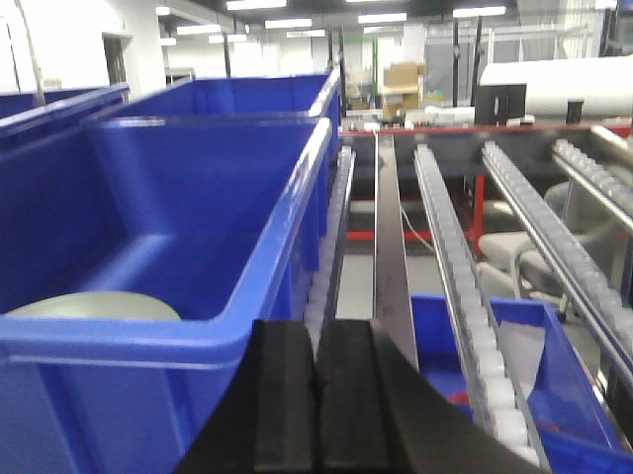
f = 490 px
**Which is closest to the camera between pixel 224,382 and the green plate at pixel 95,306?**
pixel 224,382

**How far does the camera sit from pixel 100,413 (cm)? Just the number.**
26.8

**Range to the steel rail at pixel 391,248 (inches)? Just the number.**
24.6

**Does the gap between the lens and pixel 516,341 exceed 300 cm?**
no

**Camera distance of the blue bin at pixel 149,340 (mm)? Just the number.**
232

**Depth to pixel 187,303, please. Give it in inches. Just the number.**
21.9

